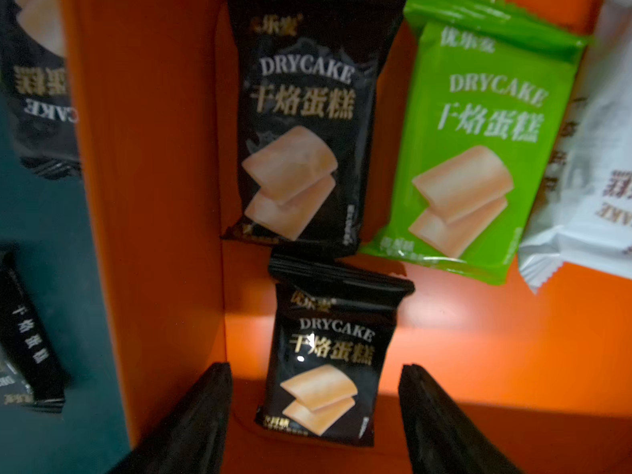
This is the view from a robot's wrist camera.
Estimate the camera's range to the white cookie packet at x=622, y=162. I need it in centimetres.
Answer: About 7.4 cm.
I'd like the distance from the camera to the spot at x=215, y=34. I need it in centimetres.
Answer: About 8.6 cm.
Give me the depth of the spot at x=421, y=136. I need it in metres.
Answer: About 0.079 m.
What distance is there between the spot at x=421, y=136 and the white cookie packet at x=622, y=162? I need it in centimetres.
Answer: About 5.6 cm.
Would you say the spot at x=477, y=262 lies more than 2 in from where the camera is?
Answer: Yes.
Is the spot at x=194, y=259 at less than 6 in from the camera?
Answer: Yes.
